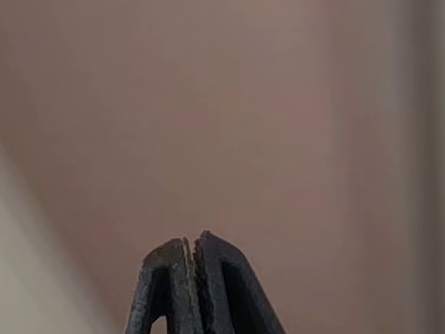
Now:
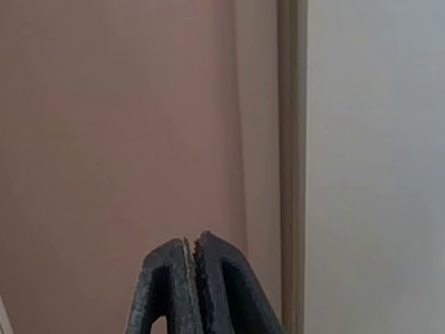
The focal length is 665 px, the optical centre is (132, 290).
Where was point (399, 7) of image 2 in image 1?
out of view
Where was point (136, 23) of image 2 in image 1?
[219, 13]
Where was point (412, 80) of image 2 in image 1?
out of view
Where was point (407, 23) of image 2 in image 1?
out of view
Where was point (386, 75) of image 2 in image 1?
out of view
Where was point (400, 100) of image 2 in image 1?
out of view
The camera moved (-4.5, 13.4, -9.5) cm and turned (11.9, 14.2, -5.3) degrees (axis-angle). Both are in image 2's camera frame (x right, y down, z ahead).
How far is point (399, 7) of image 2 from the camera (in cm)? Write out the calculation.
Same point in image 1: out of view, so can't triangulate
Depth by eye ~ 49.2 cm
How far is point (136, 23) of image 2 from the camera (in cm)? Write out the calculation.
Same point in image 1: (219, 13)
Lens distortion: small
Corrected for the turn = (219, 13) rotated by (-11.9, -14.2, 5.3) degrees = (70, 167)
Shift in y = 167 - 23 = 144 px
Pixels from centre = 167 - 290 = -123 px
Depth = (focal length * move down - pixels from centre * move ahead) / shift = (665 * 13.4 - (-123) * (-9.5)) / 144 = (8911 - 1168.5) / 144 = 7742.5 / 144 = 53.8 cm
